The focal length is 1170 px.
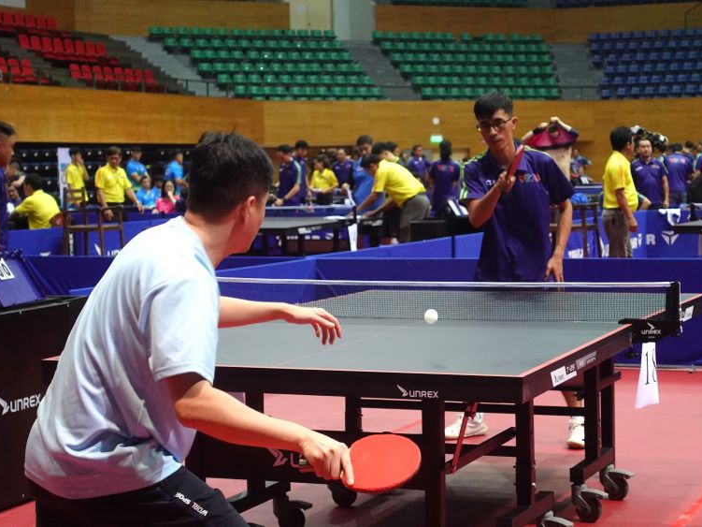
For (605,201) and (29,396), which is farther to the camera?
(605,201)

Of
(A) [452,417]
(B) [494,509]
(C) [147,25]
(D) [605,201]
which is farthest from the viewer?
(C) [147,25]

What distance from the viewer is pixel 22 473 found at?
205 inches

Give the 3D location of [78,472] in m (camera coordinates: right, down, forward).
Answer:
(-0.52, 0.40, 2.24)

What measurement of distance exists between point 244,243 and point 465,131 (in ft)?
85.7

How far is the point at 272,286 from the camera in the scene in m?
7.54

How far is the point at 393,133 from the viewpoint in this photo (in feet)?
89.4

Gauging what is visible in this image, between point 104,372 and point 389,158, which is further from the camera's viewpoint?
point 389,158

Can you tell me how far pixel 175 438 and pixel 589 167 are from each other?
91.3 ft

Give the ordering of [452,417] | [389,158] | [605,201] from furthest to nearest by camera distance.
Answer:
[389,158]
[605,201]
[452,417]

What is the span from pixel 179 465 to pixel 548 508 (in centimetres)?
238

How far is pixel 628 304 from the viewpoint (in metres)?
5.07

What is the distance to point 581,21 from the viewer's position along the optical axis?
104 feet

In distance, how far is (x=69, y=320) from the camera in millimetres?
5505

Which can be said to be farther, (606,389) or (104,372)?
(606,389)

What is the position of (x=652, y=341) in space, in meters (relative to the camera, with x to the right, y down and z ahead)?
(1.15, 0.29, 4.42)

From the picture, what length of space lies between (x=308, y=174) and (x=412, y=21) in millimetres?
8448

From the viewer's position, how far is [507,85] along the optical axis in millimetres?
29221

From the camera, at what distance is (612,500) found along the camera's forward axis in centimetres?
497

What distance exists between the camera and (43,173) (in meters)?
21.3

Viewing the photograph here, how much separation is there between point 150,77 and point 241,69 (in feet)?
9.07

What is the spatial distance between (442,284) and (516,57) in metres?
26.2

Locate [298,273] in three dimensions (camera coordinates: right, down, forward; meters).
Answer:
(-0.39, 0.08, 8.68)
